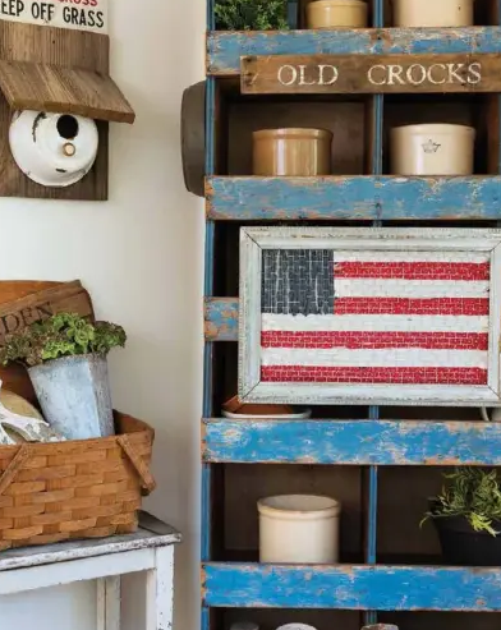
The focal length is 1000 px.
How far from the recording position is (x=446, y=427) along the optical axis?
2.11m

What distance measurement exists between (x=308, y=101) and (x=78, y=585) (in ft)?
4.29

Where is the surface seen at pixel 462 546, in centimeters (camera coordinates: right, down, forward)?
(46, 51, 217)

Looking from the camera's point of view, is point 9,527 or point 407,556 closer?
point 9,527

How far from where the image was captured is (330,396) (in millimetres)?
2131

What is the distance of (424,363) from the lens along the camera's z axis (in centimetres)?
214

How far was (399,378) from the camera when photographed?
2.14 metres

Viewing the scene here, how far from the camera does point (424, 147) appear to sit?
2.16m

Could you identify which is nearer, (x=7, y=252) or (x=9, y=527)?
(x=9, y=527)

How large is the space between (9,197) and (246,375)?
0.71m

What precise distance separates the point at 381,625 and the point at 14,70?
145cm

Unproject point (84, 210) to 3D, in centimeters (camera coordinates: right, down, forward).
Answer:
(-40, -25, 246)

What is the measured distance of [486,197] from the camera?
209cm

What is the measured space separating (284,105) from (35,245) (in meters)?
0.70

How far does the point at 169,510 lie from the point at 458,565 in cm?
77

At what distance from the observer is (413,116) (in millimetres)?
2461

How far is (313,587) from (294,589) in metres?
0.04

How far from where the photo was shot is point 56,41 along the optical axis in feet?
7.85

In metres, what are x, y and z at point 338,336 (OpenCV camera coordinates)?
(0.19, 0.05, 2.15)

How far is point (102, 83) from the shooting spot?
2.39 m
